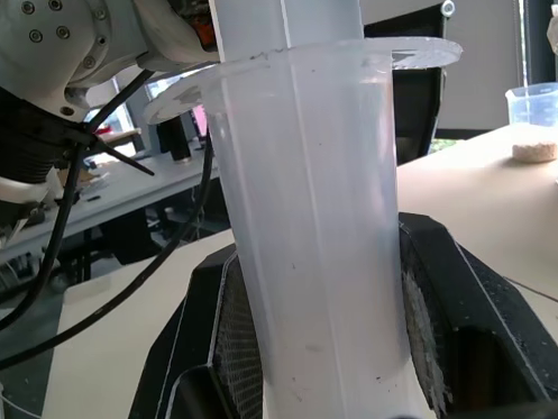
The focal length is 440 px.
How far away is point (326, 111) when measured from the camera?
7.2cm

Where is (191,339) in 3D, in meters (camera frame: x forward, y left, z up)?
(0.065, 0.013, -0.019)

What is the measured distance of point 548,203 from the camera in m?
0.45

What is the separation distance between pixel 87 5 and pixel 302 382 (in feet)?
0.60

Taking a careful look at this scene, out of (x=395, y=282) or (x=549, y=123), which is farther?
(x=549, y=123)

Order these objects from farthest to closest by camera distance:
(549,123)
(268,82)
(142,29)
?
(549,123)
(142,29)
(268,82)

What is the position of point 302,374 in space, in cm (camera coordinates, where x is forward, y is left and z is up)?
(8.4, -0.5, -3.2)

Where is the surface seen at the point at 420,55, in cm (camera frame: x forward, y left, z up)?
(8.1, -2.6, 2.8)

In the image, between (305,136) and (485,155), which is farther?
(485,155)

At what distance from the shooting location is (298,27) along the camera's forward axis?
7.3 cm

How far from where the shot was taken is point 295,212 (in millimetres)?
75

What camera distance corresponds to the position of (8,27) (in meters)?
0.18

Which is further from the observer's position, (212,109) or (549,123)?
(549,123)

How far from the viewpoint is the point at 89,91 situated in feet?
0.79

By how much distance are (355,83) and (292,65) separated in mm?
11

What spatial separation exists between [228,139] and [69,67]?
15.9 centimetres

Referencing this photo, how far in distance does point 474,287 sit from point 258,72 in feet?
0.15

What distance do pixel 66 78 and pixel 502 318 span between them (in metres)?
0.21

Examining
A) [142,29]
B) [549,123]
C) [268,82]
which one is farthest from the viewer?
[549,123]

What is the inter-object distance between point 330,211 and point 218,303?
2.4 centimetres

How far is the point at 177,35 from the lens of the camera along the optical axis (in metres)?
0.20

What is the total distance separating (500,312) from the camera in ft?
0.20

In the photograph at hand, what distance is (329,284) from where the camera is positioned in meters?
0.08
